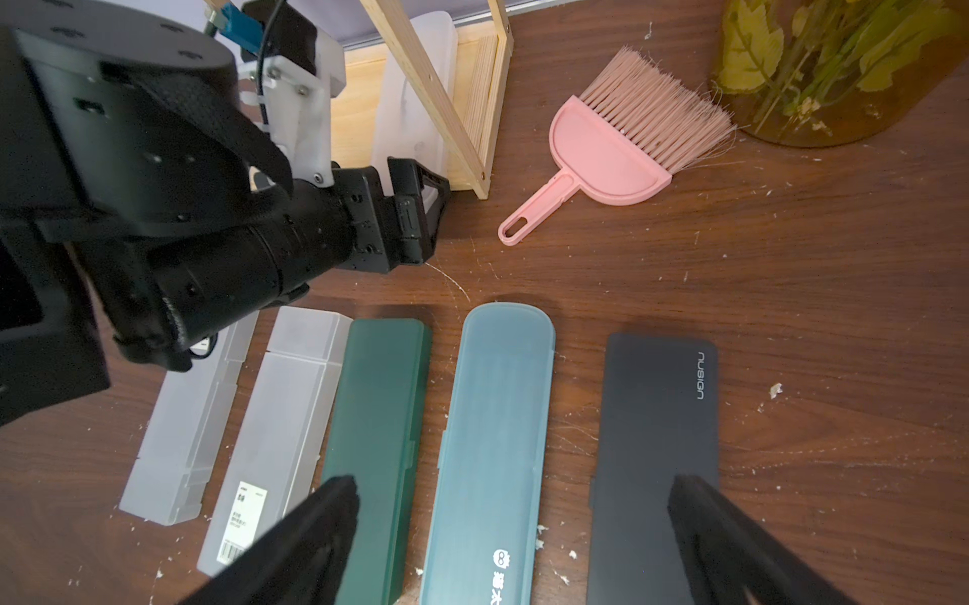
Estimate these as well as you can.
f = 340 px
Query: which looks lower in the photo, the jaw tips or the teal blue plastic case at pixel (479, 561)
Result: The teal blue plastic case at pixel (479, 561)
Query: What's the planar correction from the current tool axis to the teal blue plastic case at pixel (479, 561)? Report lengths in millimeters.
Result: Left: 13 mm and down: 158 mm
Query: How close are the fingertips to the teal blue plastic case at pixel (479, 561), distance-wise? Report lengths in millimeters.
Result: About 173 mm
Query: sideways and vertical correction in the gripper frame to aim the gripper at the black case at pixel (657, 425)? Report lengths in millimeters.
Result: Right: 100 mm and down: 72 mm
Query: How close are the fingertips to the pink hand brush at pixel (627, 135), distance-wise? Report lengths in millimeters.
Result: About 300 mm
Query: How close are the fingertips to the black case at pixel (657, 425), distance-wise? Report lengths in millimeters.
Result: About 158 mm
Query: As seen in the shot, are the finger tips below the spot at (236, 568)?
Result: No
